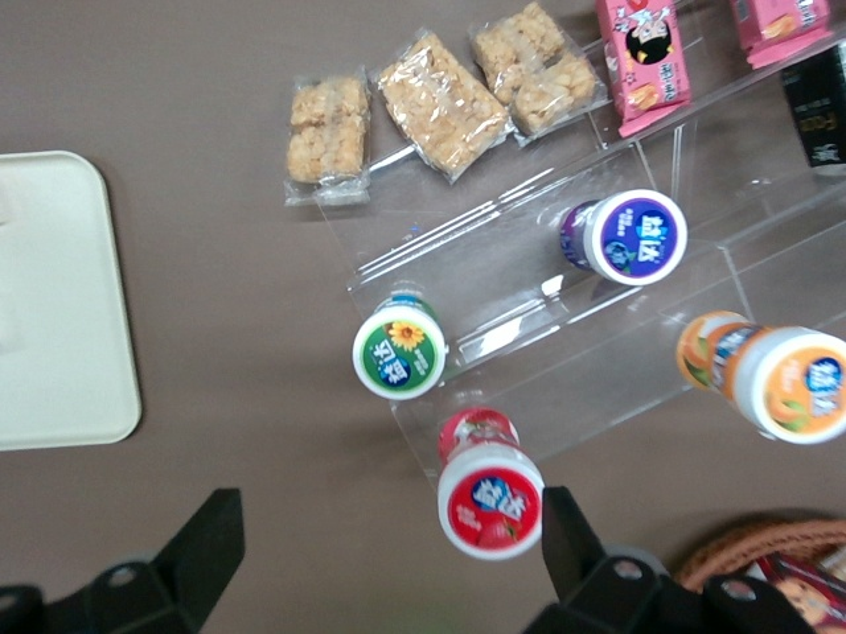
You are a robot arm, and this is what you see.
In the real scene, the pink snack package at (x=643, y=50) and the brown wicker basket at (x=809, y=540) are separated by 45.9 centimetres, point to point.
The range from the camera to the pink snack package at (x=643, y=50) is 36.7 centimetres.
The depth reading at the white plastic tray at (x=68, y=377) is 47.4 centimetres.
